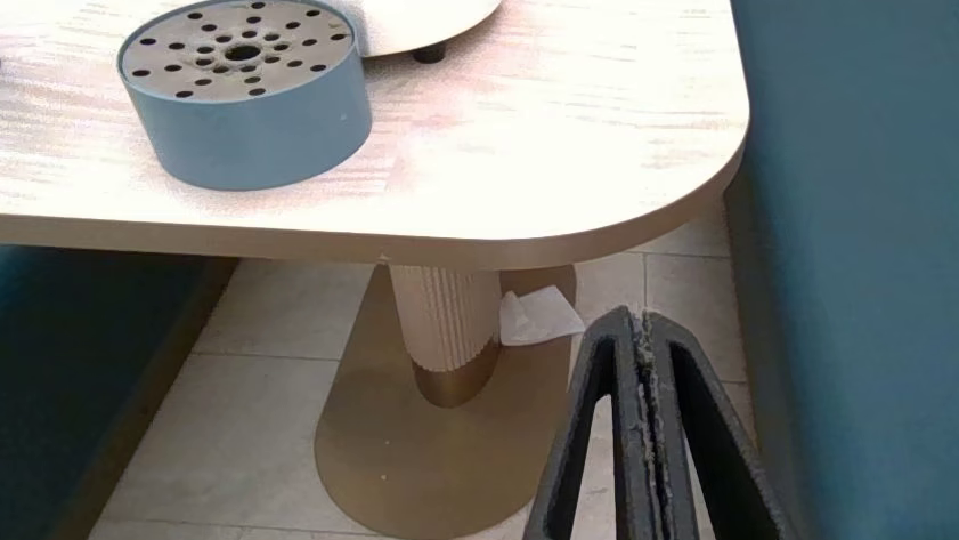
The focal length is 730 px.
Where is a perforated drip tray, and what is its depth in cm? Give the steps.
Location: (233, 49)
Opposite edges: (122, 70), (349, 27)
Size in pixels = √((349 − 122)² + (70 − 27)²) = 231 px
Physical size ≈ 11.6 cm
Depth = focal length × physical size / size in pixels = 730 × 11.6 / 231 = 36.7 cm
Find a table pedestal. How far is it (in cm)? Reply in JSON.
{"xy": [446, 403], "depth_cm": 121.1}
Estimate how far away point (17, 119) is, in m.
0.417
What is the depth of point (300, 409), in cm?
119.8
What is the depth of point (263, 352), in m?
1.279
